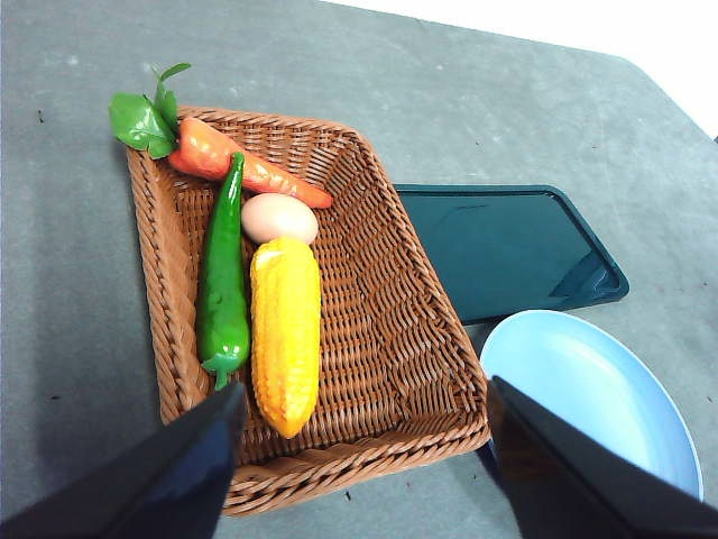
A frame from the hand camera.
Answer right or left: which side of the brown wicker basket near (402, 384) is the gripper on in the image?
Left.

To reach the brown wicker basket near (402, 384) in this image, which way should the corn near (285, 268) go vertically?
Down.

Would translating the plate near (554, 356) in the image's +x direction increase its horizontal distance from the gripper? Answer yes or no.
Yes.

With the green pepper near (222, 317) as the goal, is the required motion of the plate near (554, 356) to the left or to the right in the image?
Left.

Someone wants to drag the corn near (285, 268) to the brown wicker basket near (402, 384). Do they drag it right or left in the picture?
Right.

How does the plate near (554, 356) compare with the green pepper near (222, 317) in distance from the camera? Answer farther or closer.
Farther.

